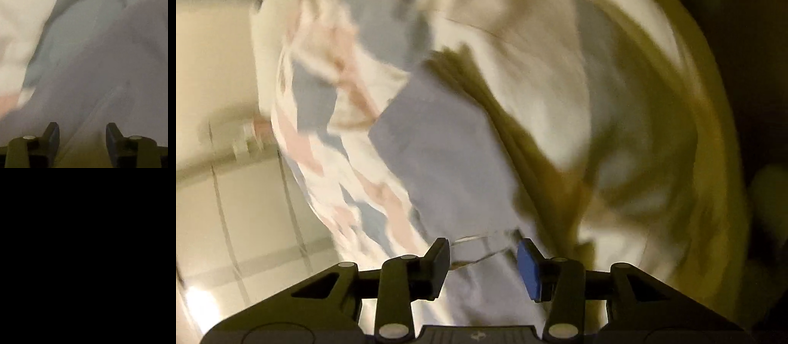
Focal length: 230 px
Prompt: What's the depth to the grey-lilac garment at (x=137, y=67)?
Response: roughly 26 centimetres

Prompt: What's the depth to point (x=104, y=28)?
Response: roughly 26 centimetres

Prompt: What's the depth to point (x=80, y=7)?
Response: roughly 26 centimetres

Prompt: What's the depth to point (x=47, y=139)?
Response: roughly 11 centimetres

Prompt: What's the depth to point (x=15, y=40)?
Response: roughly 22 centimetres

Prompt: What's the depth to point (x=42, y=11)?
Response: roughly 24 centimetres

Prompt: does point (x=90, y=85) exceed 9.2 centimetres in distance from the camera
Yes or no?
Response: yes

